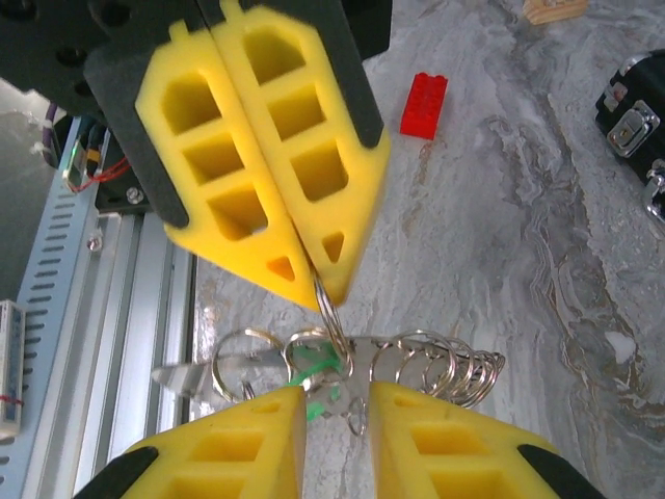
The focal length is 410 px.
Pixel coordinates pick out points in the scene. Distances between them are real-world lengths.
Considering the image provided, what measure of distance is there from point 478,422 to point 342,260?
4.0 cm

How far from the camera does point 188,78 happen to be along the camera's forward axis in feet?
0.26

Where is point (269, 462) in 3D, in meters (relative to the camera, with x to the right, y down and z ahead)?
(-0.010, 0.032, 0.061)

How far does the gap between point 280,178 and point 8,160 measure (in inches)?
16.54

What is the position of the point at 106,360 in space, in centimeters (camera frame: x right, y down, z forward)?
(-15.9, 7.7, 28.1)

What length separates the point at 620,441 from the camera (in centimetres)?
24.4

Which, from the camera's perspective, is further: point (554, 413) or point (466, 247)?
point (466, 247)

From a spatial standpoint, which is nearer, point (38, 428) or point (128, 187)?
point (38, 428)

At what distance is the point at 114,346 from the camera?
0.29 meters

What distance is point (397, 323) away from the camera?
0.29 m

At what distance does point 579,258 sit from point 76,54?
0.33m

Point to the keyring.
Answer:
(329, 313)

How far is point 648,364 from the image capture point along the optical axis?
0.27 metres

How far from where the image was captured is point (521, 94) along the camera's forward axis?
396mm

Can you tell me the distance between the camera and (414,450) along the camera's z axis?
0.207ft

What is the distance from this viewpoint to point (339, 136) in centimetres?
8.2

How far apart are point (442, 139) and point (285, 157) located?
31.8 cm

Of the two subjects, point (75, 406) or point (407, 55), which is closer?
point (75, 406)
